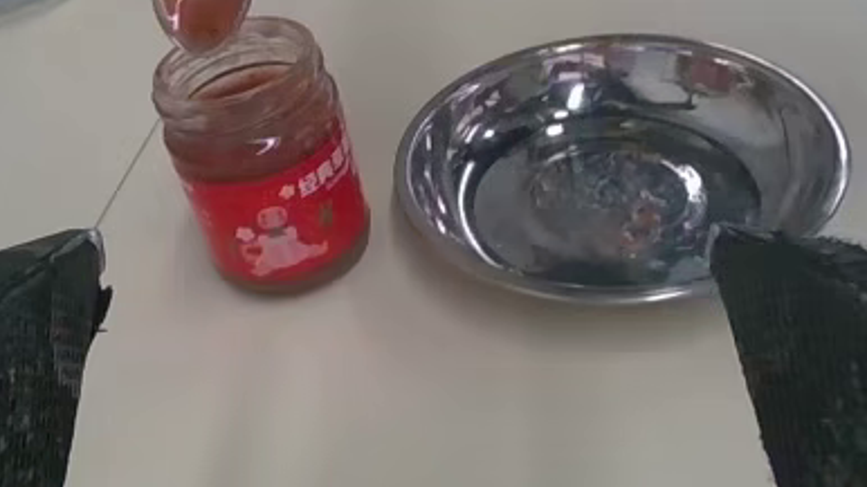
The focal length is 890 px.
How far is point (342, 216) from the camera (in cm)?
29.5
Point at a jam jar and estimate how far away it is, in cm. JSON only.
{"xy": [254, 133], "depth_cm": 26.8}
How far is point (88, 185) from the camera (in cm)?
39.0
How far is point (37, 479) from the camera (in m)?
0.078
